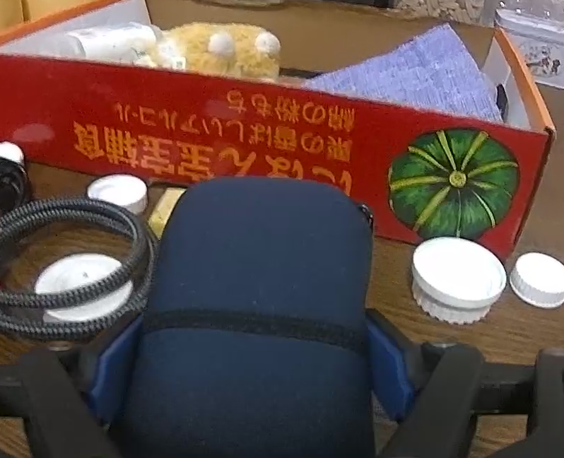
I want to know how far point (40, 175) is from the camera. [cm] approximately 28.5 cm
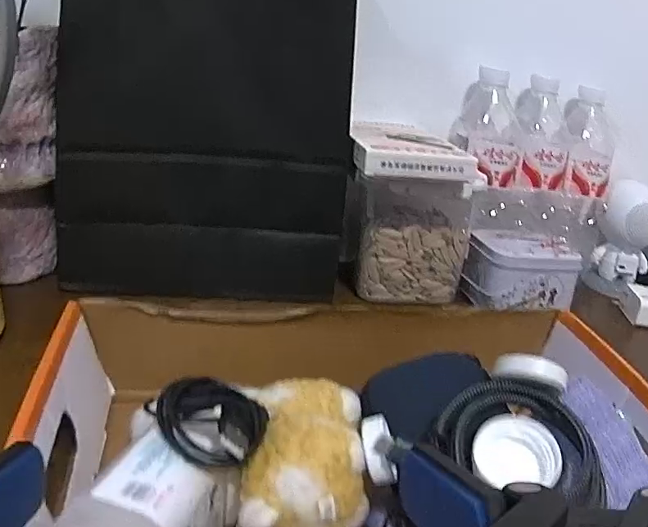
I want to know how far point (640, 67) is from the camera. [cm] approximately 63.8 cm
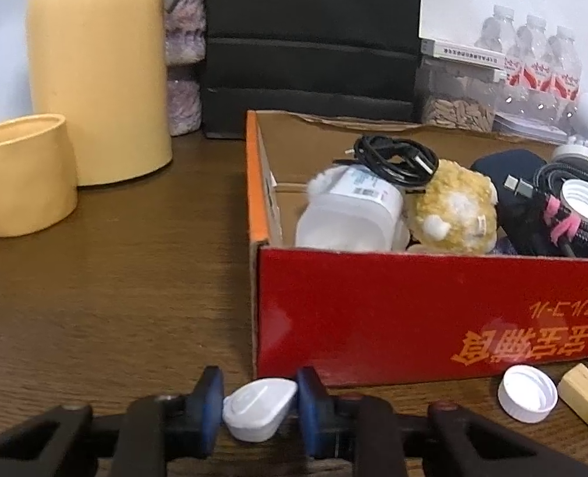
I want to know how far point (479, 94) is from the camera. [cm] approximately 50.3 cm
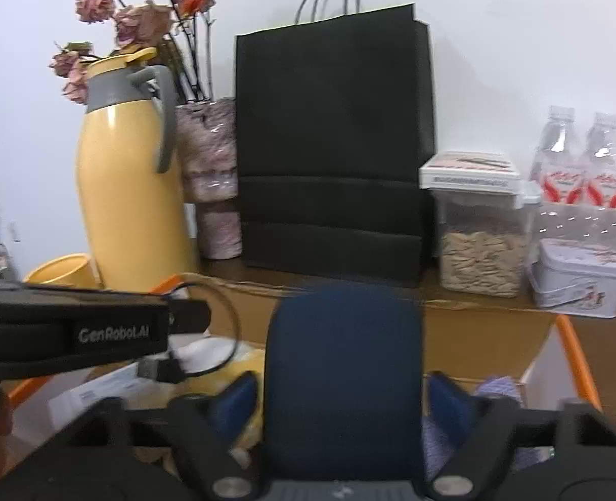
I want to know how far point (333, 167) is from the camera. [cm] approximately 44.1 cm
